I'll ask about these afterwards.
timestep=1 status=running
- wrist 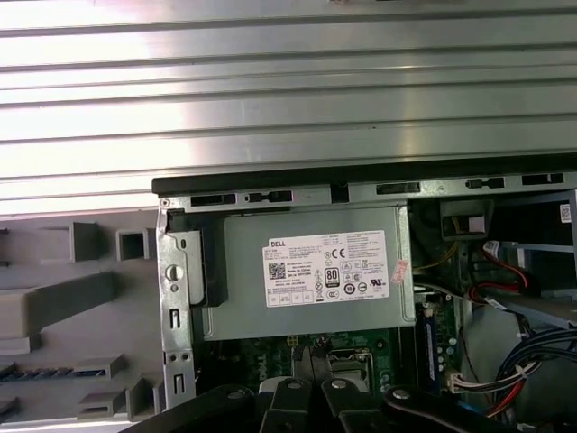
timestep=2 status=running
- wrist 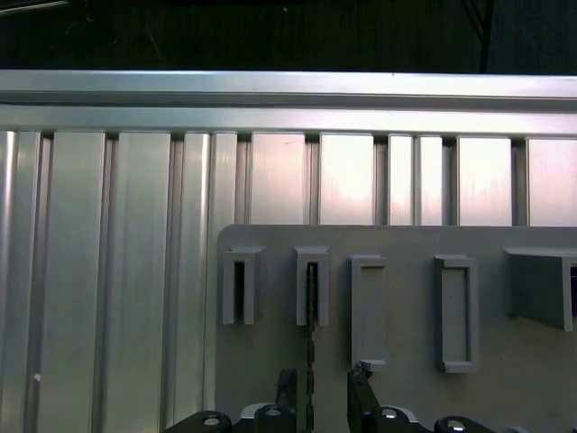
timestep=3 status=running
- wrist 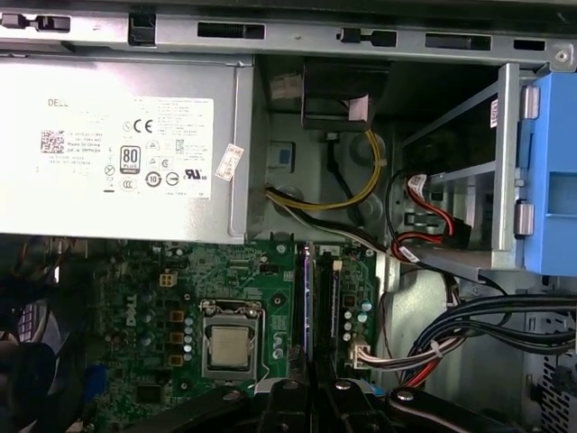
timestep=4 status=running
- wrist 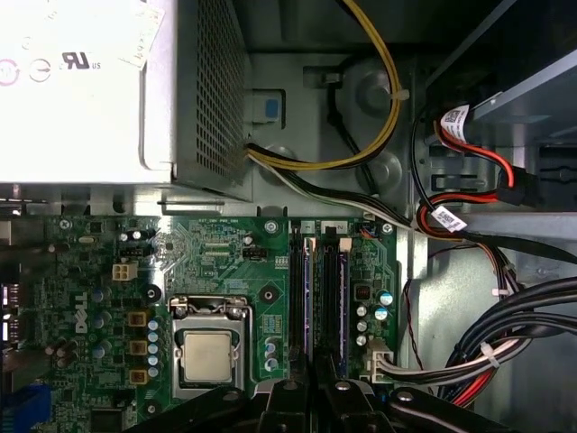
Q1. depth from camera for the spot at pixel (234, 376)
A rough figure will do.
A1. 22 cm

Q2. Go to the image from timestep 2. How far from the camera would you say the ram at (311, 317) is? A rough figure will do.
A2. 18 cm

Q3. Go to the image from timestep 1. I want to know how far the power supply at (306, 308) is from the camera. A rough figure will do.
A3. 22 cm

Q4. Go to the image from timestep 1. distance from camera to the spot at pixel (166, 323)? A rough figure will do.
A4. 21 cm

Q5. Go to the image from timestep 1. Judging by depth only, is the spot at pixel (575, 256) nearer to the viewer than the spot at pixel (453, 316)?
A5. Yes

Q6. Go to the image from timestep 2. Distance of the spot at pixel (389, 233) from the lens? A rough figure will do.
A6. 20 cm

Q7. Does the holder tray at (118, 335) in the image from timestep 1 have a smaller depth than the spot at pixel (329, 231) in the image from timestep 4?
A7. No

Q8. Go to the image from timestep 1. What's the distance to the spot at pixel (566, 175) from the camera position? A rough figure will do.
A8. 22 cm

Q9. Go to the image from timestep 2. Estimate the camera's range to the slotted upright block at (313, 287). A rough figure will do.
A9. 18 cm

